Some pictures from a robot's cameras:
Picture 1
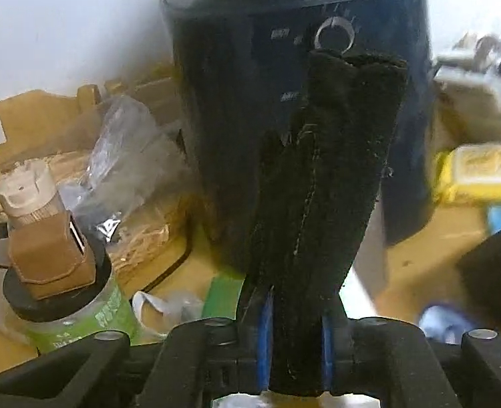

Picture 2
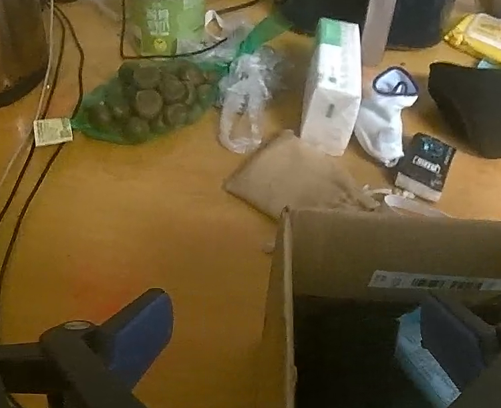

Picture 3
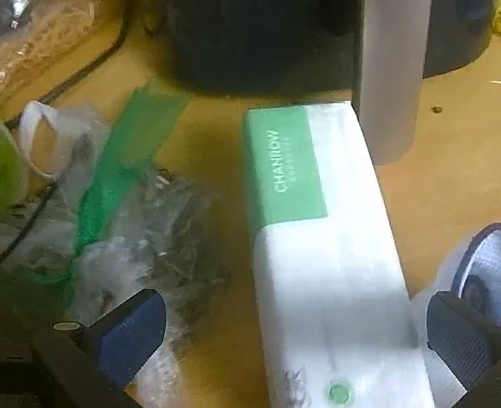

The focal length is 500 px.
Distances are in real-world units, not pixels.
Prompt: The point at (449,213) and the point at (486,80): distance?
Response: 0.122 m

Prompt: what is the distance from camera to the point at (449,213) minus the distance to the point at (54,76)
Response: -0.079 m

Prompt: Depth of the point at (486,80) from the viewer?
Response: 0.320 m

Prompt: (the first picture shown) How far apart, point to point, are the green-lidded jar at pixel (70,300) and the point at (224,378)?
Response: 0.305 m

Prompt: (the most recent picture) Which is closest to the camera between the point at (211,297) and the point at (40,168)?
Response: the point at (211,297)

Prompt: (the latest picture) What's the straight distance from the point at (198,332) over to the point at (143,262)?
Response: 0.044 m

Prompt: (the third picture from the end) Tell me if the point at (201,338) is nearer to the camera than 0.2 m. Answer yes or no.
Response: yes

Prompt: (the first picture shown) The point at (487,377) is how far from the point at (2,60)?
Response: 0.801 m

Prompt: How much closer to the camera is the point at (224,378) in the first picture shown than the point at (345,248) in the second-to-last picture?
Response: 0.193 m

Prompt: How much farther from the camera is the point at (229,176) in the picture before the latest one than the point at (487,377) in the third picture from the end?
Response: 0.426 m

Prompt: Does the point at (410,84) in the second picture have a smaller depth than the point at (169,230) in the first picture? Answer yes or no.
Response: yes

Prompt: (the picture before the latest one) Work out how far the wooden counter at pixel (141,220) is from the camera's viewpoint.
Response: 0.460 m

